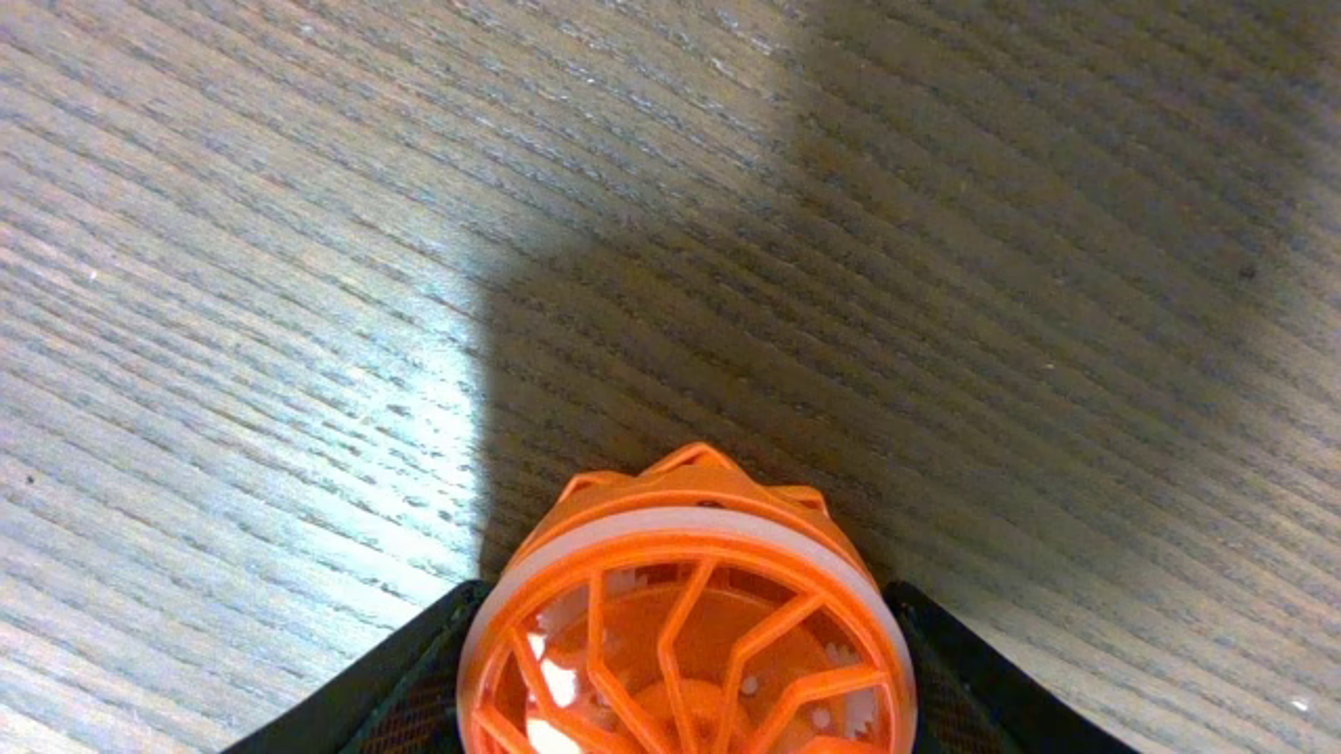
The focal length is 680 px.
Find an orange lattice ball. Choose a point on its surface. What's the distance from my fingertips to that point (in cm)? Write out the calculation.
Where the fingertips would meet: pixel (669, 619), depth ≈ 9.5 cm
Orange lattice ball: pixel (688, 600), depth ≈ 7.1 cm
Ahead = object depth - fingertip depth = 7.1 - 9.5 = -2.4 cm
Right of the fingertips ≈ 0.2 cm
Down from the fingertips ≈ -1.1 cm
Straight-line distance = √(ahead² + right² + down²) = √((-2.4)² + 0.2² + (-1.1)²) = 2.6 cm
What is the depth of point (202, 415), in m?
0.091
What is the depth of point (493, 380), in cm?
8.9
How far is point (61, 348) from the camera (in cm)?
8.9
